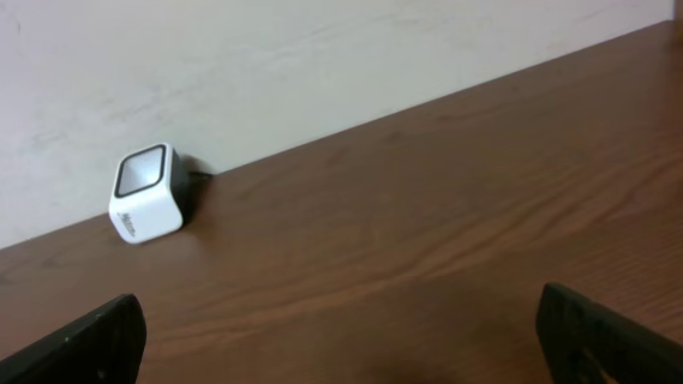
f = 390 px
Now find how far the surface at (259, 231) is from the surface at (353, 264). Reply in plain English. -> It's about 5.5 in.
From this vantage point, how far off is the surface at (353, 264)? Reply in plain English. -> Roughly 13.8 in from the viewpoint.
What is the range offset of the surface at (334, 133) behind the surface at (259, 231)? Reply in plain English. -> Around 5.9 in deeper.
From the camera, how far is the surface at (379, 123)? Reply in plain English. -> That's 22.5 in.
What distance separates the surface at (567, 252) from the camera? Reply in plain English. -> I'd say 11.4 in.
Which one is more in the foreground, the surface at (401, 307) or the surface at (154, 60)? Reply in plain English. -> The surface at (401, 307), I think.
